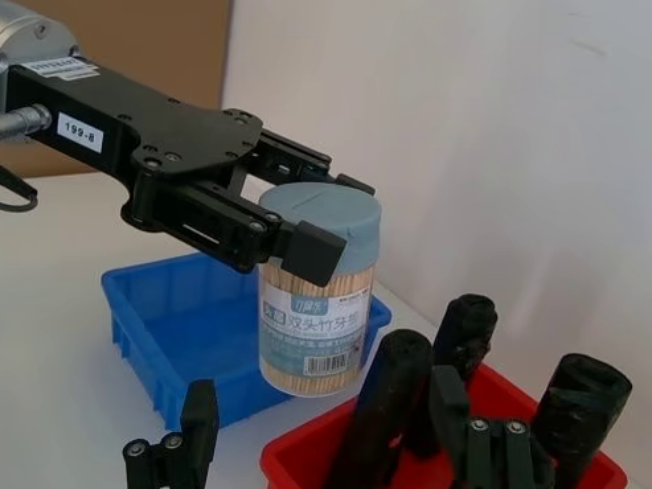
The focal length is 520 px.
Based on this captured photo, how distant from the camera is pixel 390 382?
13.31 inches

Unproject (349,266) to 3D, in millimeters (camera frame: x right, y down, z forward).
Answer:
(9, 8, 195)

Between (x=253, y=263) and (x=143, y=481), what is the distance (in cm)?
7.3

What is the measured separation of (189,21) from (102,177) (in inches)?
11.08

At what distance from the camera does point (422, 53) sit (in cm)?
58.9

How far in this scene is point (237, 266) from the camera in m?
0.175

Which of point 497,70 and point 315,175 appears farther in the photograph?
point 497,70

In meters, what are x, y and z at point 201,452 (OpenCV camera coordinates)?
(-0.035, 0.059, 0.147)

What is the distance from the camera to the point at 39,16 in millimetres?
205

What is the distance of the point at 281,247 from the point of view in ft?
0.595

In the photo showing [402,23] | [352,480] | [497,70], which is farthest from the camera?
[402,23]

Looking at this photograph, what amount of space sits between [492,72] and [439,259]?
22.2cm

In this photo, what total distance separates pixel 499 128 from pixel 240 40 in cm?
49.1

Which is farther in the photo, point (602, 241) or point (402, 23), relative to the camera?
point (402, 23)

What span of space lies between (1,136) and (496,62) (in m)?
0.475

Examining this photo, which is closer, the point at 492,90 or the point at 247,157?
the point at 247,157

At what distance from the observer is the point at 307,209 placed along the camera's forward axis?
19.8 centimetres

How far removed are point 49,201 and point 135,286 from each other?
0.932ft

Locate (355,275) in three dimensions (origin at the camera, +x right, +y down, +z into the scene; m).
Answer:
(0.011, 0.012, 0.199)

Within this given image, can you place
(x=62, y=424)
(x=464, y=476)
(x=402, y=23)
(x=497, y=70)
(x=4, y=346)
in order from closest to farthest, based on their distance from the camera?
(x=464, y=476) < (x=62, y=424) < (x=4, y=346) < (x=497, y=70) < (x=402, y=23)

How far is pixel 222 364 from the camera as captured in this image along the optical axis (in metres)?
0.523

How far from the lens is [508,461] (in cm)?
13.3

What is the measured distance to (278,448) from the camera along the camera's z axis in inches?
14.37
